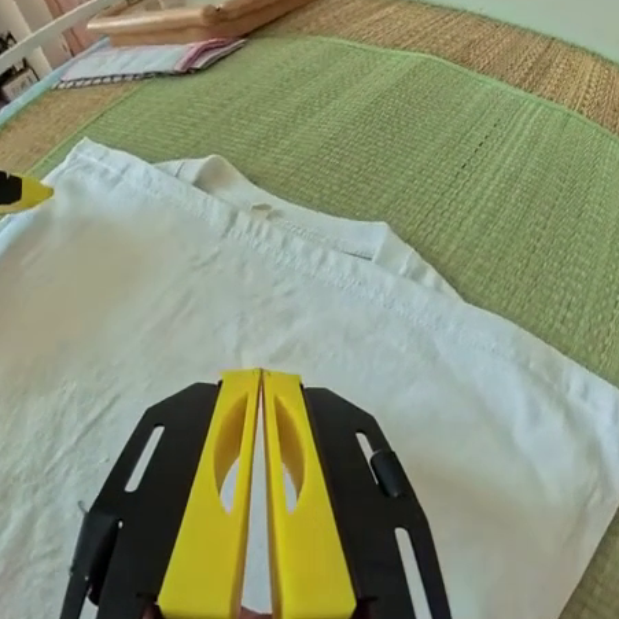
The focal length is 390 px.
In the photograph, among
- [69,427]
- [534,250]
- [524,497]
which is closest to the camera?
[524,497]

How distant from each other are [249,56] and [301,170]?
12.13 inches

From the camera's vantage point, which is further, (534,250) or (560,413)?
(534,250)

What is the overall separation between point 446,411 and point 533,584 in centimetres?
11.0

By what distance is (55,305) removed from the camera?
0.922 ft

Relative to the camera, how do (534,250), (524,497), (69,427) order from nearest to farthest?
(524,497)
(69,427)
(534,250)

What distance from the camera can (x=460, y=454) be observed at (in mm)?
195

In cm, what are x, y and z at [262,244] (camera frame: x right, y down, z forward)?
(-3.5, -5.0, 29.3)

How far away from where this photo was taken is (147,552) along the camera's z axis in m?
0.06

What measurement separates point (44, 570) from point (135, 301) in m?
0.20

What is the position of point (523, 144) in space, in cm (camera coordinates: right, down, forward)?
(22.1, -17.6, 35.8)

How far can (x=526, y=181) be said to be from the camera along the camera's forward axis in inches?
12.87

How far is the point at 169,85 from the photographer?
0.50 meters

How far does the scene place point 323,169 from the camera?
349 millimetres

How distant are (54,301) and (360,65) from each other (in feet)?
1.50

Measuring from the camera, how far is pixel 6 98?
1.36 m

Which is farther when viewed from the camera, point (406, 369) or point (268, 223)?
point (268, 223)

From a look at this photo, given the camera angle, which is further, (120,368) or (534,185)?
(534,185)

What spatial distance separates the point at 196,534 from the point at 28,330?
0.985ft

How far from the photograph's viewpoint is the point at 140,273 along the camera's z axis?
0.951 ft

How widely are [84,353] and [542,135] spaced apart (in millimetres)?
489

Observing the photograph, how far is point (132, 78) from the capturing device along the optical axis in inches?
20.95

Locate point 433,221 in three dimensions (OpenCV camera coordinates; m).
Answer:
(0.100, -0.073, 0.307)
